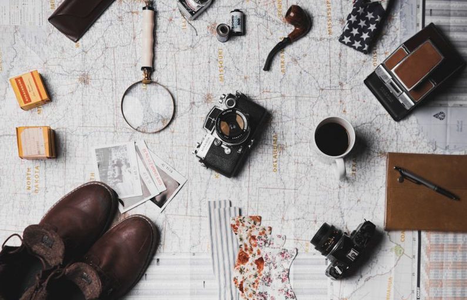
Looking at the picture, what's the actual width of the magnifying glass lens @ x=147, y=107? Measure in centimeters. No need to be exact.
That'd be about 10 centimeters.
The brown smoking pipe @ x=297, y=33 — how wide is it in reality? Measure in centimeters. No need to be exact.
It measures about 4 centimeters.
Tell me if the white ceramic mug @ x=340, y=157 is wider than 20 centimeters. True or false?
False.
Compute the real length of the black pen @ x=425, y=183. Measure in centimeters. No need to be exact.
I'd put the black pen @ x=425, y=183 at 13 centimeters.
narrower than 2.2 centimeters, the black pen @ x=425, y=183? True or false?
True.
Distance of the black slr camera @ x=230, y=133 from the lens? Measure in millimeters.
971 millimeters.
